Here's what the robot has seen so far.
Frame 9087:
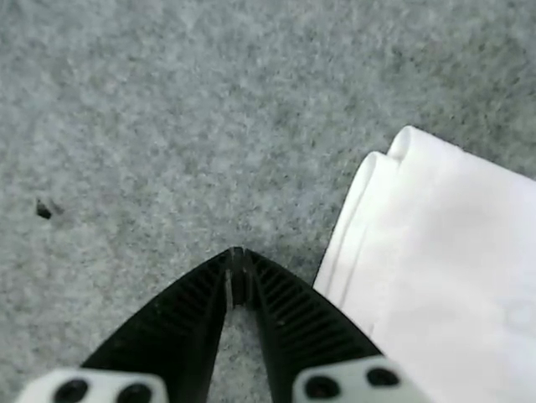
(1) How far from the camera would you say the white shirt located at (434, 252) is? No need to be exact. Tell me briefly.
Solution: Maybe 12 centimetres.
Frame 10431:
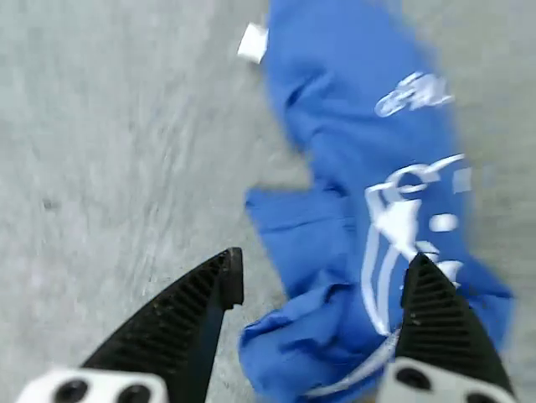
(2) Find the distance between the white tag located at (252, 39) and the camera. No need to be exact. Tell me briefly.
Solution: Maybe 26 centimetres.
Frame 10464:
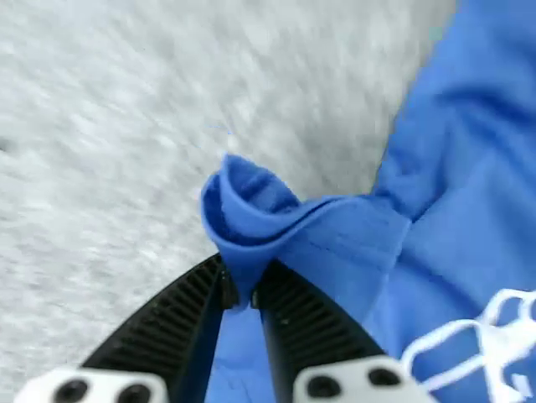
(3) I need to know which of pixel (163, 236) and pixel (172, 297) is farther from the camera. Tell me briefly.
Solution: Pixel (163, 236) is deeper.
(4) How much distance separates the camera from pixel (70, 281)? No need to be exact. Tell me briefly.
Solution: 18 centimetres.
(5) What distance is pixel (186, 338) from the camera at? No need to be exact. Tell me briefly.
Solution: That's 9 centimetres.
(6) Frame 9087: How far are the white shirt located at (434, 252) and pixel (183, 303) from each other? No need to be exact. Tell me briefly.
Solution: The distance is about 8 centimetres.
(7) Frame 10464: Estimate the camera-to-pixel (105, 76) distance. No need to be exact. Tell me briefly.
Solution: That's 15 centimetres.
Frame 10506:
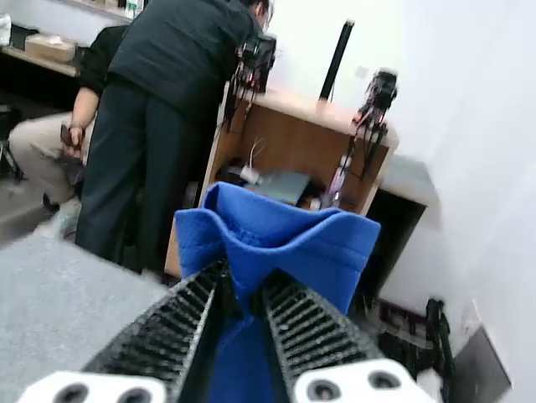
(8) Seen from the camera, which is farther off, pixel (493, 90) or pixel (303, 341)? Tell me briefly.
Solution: Probably pixel (493, 90).
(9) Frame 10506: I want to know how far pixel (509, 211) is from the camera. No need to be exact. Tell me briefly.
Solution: Pixel (509, 211) sits about 128 centimetres away.
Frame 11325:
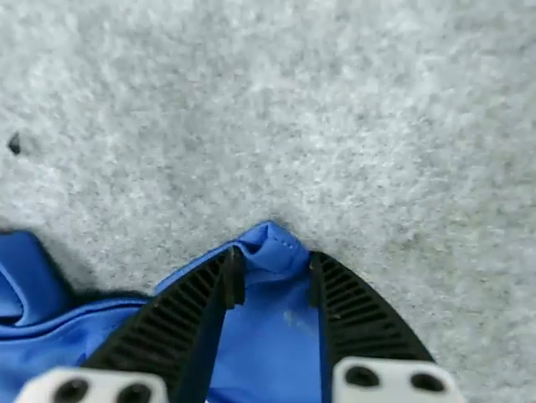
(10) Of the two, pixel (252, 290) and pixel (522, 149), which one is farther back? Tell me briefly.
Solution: The more distant is pixel (252, 290).
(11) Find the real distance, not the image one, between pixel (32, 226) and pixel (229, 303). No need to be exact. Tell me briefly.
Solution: ~9 centimetres
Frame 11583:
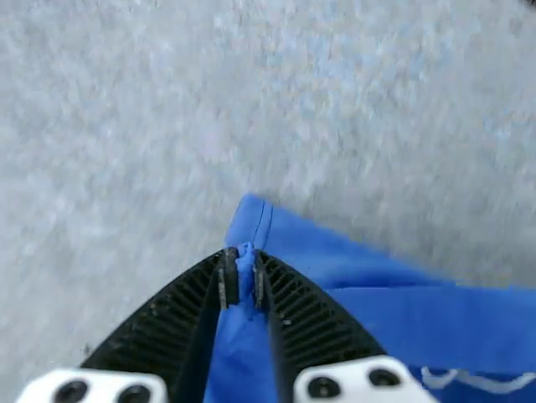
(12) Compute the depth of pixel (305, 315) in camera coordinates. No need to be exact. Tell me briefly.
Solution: About 10 centimetres.
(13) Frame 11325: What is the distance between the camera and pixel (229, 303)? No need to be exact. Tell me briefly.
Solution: 12 centimetres.
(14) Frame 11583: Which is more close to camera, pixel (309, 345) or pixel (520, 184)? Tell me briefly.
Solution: Pixel (309, 345) is closer.
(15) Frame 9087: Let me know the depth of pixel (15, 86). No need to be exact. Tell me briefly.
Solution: Close to 11 centimetres.
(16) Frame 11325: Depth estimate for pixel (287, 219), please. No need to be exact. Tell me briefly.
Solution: It's about 14 centimetres away.
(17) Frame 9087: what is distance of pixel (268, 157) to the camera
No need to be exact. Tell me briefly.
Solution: 12 centimetres from the camera.
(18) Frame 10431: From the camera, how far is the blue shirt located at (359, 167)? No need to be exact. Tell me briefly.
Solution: Depth: 24 centimetres.
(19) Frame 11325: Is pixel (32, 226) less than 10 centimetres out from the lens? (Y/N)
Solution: N
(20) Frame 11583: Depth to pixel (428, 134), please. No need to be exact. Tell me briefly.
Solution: Depth: 26 centimetres.
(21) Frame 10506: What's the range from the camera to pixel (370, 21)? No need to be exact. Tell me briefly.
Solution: Its depth is about 161 centimetres.
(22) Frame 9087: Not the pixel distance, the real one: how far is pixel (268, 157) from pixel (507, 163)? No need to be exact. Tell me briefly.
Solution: Estimated: 8 centimetres.
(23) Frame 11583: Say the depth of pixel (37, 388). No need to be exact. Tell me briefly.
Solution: 7 centimetres.
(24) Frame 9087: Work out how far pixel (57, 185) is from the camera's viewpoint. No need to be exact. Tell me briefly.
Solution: Maybe 12 centimetres.
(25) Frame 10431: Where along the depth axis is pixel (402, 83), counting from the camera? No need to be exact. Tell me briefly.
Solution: Maybe 25 centimetres.
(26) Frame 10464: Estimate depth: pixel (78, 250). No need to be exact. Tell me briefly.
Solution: Pixel (78, 250) sits about 18 centimetres away.
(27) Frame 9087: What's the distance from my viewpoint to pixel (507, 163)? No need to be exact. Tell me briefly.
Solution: 12 centimetres.
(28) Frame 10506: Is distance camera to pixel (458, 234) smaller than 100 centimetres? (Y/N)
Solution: N
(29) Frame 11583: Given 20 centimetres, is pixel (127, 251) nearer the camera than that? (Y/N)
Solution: N
